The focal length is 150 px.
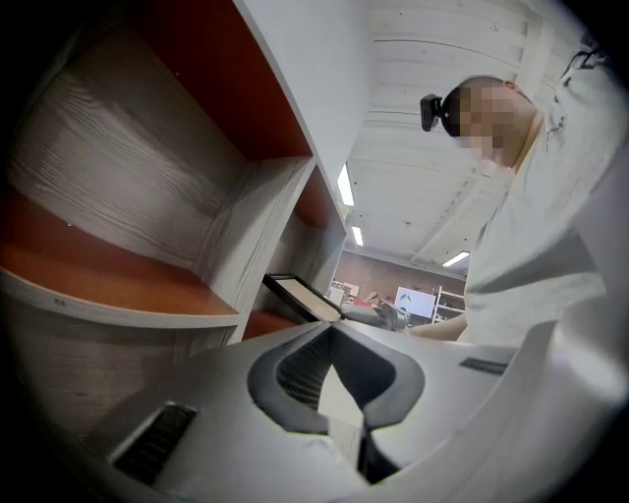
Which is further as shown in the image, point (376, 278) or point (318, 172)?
point (376, 278)

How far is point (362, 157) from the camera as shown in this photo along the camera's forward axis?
73.26 inches

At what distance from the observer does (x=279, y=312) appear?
0.377m

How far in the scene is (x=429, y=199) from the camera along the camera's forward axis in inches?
80.98

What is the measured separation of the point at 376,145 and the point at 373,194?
40.32 inches

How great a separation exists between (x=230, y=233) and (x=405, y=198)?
2.802 m

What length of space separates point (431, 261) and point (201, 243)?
5479 millimetres

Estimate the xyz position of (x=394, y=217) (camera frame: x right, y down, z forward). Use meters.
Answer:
(1.596, -0.677, 2.967)

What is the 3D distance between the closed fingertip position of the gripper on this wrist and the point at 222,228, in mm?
177

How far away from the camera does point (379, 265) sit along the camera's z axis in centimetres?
460.3

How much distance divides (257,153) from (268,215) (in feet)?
0.407

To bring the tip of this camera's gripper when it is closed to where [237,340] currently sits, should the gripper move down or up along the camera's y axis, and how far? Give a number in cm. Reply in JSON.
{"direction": "down", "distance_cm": 4.2}

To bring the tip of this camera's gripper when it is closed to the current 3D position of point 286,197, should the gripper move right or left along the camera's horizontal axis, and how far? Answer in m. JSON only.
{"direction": "left", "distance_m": 0.046}

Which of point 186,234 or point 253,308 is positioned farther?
point 253,308

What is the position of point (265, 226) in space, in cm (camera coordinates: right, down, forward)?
(-5.9, -2.4, 15.3)

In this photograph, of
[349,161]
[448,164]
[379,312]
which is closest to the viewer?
[379,312]

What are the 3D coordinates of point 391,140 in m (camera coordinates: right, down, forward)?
(0.847, -1.290, 1.435)

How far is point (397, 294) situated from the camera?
427.5cm

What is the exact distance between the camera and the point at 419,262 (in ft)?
14.115

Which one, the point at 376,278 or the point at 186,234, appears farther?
the point at 376,278

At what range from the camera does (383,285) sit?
14.510 feet

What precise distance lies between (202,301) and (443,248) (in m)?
4.458

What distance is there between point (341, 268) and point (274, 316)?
4.686m

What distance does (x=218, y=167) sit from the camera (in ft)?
0.581

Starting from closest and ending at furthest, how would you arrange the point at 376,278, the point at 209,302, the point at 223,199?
the point at 209,302 → the point at 223,199 → the point at 376,278

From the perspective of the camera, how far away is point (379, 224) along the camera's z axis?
3.494 m

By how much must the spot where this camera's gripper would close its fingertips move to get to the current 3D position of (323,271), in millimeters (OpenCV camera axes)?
(1, 6, 271)
